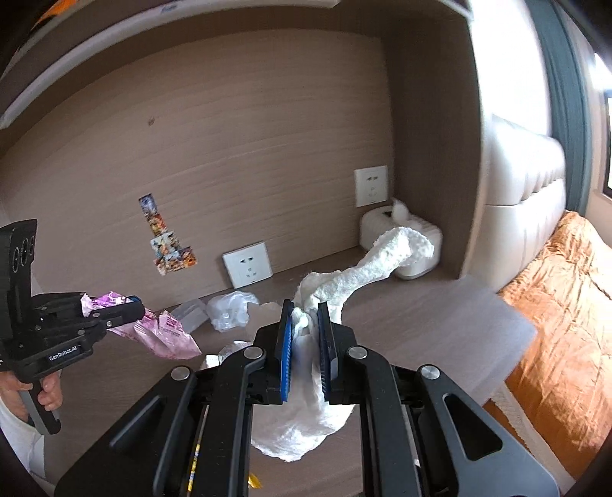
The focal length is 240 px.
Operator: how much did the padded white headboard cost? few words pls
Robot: Can't tell from the photo
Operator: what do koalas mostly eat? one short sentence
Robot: Koalas mostly eat eucalyptus leaves.
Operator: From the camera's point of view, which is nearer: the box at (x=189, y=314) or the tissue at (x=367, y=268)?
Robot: The tissue
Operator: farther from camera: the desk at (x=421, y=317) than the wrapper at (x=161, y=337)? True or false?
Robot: True
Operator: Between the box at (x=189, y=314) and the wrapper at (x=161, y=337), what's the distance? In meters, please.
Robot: 0.283 meters
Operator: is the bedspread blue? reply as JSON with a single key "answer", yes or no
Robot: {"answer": "no"}
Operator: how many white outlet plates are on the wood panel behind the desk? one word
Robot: two
